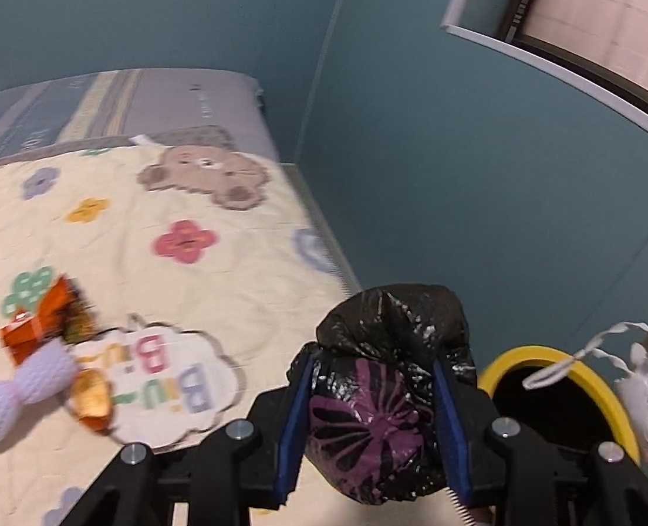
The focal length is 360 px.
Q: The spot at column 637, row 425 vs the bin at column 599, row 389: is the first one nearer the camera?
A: yep
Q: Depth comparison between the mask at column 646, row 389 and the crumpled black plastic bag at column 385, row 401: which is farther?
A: Looks like the mask.
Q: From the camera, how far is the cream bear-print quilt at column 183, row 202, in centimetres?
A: I'd estimate 50.8 cm.
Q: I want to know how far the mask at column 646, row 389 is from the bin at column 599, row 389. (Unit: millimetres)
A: They're about 336 mm apart.
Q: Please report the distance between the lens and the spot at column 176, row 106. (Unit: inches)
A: About 36.1 in.
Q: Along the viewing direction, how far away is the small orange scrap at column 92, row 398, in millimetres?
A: Maybe 276 mm.
